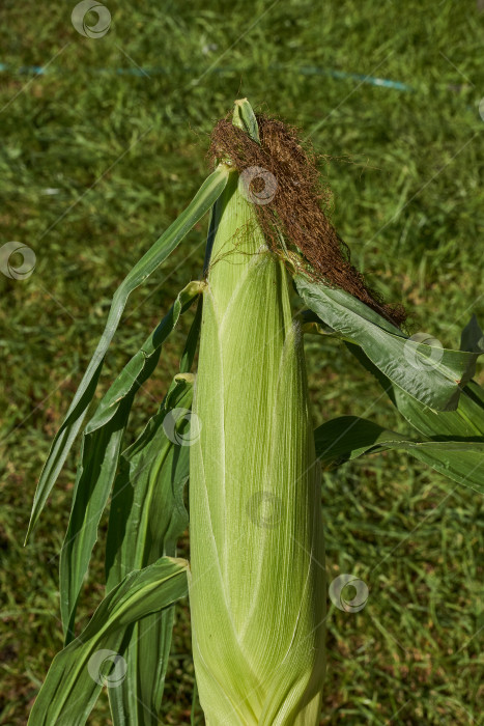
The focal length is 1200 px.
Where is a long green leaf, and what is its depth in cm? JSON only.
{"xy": [110, 330], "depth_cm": 45.9}
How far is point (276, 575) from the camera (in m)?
0.457
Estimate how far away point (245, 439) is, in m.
0.460
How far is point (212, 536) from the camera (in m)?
0.465
